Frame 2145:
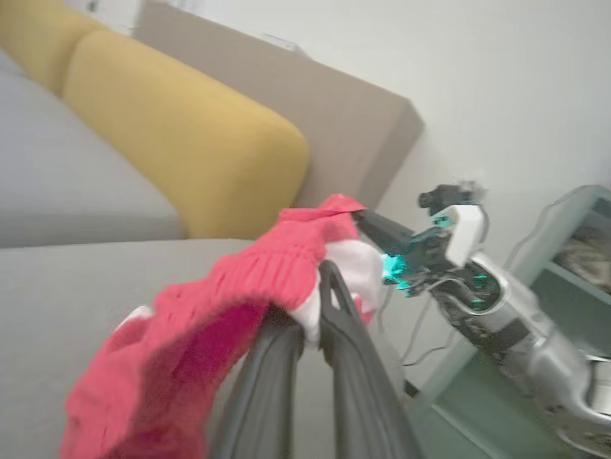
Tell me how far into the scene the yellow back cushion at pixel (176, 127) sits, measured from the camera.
94.3 cm
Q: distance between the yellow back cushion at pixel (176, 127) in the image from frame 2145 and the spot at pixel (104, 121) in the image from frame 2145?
41.6 cm
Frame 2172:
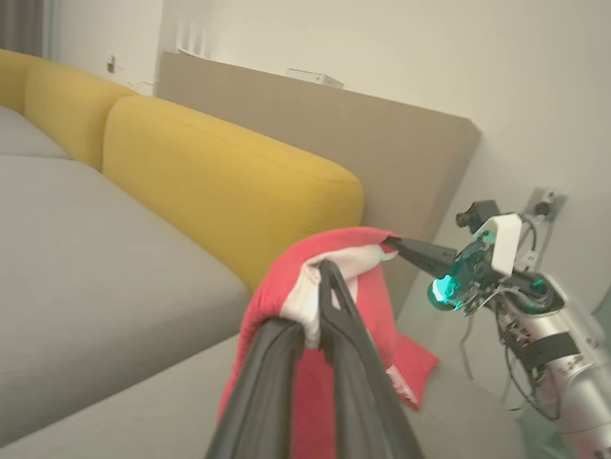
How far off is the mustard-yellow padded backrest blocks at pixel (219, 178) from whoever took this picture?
91.9 cm
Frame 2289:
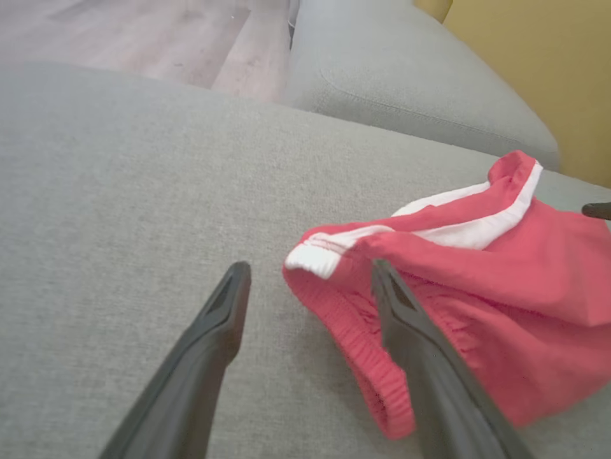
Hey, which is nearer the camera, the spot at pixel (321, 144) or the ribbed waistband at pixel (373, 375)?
the ribbed waistband at pixel (373, 375)
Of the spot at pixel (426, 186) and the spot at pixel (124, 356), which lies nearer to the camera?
the spot at pixel (124, 356)
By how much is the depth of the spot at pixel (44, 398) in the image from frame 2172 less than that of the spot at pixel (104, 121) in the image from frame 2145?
70.7 cm
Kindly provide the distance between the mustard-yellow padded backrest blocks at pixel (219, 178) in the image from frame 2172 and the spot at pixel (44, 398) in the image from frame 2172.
64.2 cm
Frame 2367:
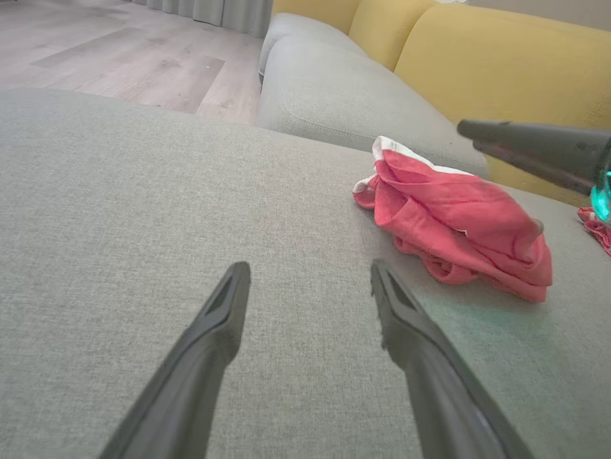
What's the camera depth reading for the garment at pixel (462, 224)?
23.9 cm
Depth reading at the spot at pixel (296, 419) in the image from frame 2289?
13.7 cm
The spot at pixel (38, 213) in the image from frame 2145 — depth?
56.4 cm
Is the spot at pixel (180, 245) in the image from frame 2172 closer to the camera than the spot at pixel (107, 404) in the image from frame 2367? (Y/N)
N
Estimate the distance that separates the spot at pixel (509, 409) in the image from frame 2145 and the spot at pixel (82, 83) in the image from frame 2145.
195.5 cm
